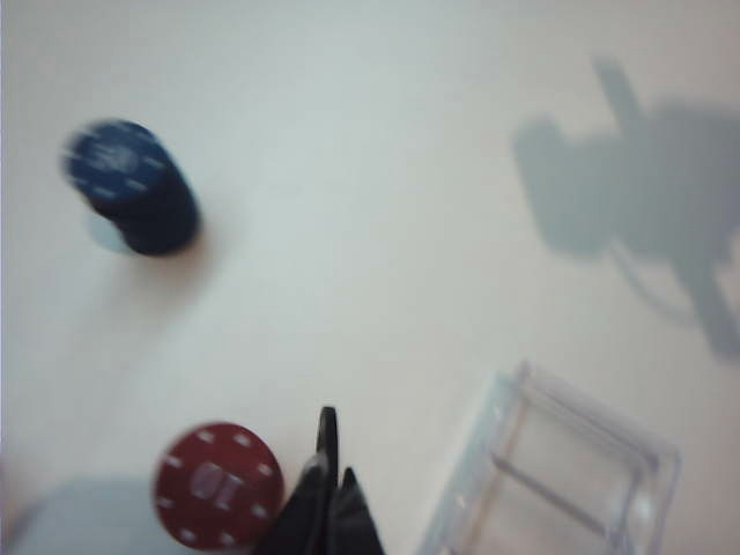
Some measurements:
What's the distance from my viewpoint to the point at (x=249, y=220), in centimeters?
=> 27.5 cm
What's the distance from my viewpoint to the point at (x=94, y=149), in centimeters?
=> 21.8 cm
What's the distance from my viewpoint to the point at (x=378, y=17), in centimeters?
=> 34.3 cm
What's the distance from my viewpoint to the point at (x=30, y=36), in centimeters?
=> 30.5 cm
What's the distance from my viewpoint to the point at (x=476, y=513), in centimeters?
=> 23.1 cm
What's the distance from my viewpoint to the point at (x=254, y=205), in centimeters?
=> 27.9 cm
